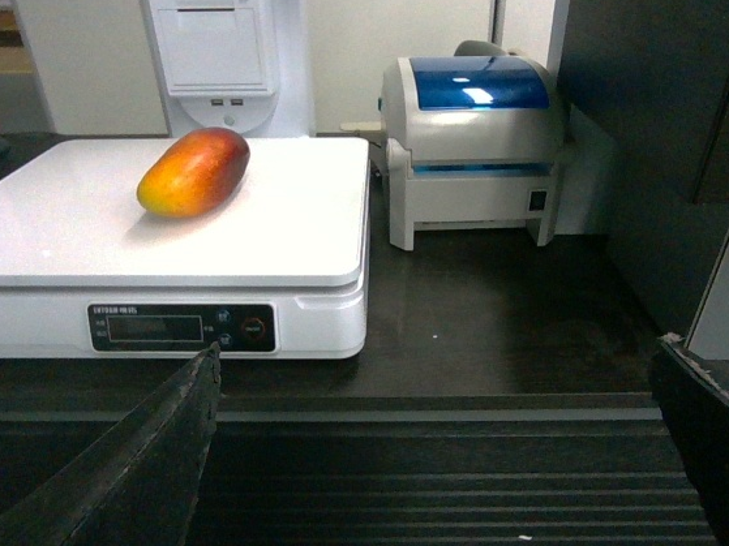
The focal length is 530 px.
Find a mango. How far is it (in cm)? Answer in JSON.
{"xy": [194, 172], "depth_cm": 40.7}
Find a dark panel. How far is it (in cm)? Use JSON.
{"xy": [670, 116], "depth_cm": 30.4}
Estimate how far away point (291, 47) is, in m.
0.624
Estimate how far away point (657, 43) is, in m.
0.317
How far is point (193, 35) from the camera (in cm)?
57.8
